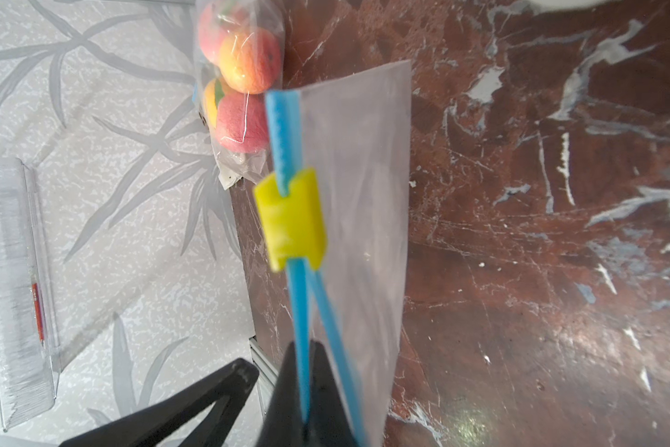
The real width of the peach at pixel (250, 56) is roughly 3 inches.
